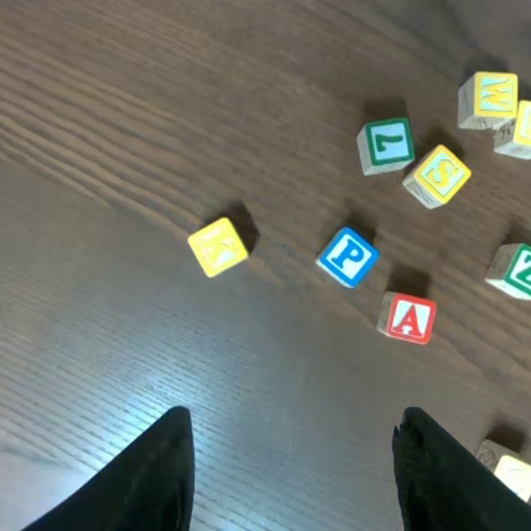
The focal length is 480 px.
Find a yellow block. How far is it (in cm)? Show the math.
Location: (217, 244)
Edges: (206, 226), (229, 267)
Apparent size = sqrt((229 - 206)**2 + (267 - 226)**2) = 47 px
True size ~ 3.1 cm
Distance from the camera = focal length * true size / apparent size = 480 * 3.1 / 47 = 31.7 cm
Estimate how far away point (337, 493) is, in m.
0.348
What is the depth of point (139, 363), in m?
0.343
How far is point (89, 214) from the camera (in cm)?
34.3
